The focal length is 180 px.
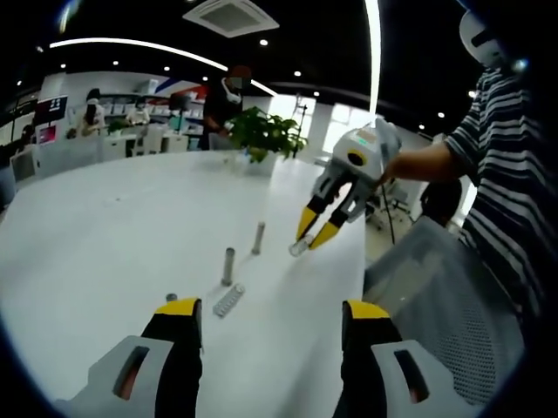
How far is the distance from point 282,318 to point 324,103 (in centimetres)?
553.9

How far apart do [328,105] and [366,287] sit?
17.591ft

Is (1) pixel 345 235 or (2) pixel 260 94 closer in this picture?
(1) pixel 345 235

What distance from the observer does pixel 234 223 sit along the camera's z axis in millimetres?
401

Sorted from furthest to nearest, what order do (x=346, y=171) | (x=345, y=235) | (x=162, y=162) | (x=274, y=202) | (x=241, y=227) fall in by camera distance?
(x=162, y=162)
(x=274, y=202)
(x=345, y=235)
(x=241, y=227)
(x=346, y=171)

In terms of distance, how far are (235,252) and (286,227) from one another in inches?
6.43

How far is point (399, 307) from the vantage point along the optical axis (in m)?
0.218

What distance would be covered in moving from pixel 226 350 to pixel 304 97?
5779mm

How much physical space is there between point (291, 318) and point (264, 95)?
611.1 centimetres

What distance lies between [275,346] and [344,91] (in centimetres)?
508.0

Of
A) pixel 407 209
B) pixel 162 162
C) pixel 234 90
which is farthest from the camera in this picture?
pixel 407 209

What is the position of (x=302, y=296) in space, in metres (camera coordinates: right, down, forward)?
(0.038, 0.116, 0.248)

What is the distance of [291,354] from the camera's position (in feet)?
0.526

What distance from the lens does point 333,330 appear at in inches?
7.81

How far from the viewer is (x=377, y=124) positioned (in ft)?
0.618

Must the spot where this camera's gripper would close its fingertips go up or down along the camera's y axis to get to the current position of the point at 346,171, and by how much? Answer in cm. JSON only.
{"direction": "up", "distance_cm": 12.4}

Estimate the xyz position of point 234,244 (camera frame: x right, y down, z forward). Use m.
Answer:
(-0.075, 0.052, 0.332)

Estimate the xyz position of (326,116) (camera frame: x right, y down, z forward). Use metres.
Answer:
(1.427, -2.804, 4.507)

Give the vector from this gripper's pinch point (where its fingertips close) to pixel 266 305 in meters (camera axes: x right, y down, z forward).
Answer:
(-0.016, 0.058, 0.106)

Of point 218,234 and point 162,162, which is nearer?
point 218,234

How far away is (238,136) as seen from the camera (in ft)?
2.671

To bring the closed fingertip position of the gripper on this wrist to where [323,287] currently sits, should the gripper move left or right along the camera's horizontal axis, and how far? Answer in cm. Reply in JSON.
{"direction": "right", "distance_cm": 7.4}

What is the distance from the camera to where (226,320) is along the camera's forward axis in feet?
0.610

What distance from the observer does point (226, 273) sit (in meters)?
0.229

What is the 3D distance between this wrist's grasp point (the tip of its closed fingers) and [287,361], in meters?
0.103

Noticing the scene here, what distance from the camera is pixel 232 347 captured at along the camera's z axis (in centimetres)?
15.6

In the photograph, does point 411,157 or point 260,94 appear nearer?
point 411,157
